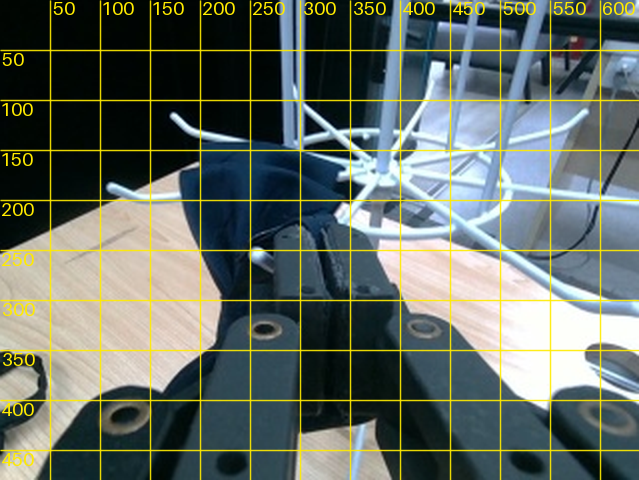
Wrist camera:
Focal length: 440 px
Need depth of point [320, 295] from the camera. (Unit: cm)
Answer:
7.8 cm
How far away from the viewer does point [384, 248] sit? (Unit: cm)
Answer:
47.8 cm
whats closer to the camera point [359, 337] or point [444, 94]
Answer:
Point [359, 337]
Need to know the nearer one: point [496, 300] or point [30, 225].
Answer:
Point [496, 300]
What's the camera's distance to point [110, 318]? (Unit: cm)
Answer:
37.4 cm
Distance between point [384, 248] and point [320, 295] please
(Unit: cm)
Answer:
40.6 cm
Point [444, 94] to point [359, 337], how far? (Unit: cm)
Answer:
312.8 cm
